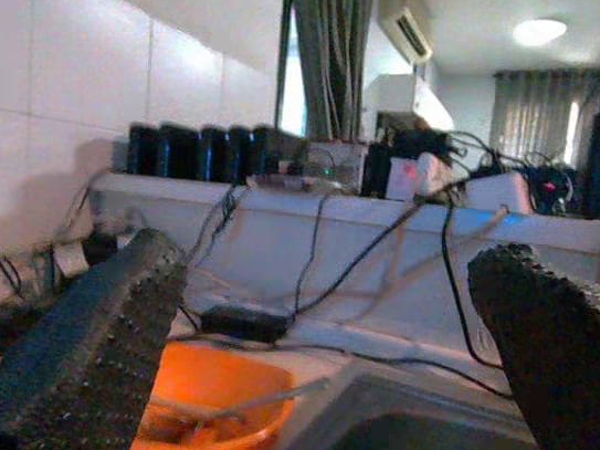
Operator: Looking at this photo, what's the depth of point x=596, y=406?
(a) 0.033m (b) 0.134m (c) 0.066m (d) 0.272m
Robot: (c) 0.066m
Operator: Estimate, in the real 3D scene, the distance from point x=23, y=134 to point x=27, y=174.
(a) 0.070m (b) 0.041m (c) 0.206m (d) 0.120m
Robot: (a) 0.070m
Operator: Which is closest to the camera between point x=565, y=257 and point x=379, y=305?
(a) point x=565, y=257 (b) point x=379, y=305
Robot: (a) point x=565, y=257
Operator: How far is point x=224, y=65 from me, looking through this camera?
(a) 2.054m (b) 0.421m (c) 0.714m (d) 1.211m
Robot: (d) 1.211m
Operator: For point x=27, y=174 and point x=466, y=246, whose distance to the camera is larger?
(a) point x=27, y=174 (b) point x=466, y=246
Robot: (a) point x=27, y=174
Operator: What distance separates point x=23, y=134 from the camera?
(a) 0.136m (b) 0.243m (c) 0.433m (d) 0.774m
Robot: (d) 0.774m
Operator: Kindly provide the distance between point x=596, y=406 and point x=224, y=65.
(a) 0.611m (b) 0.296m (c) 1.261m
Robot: (c) 1.261m
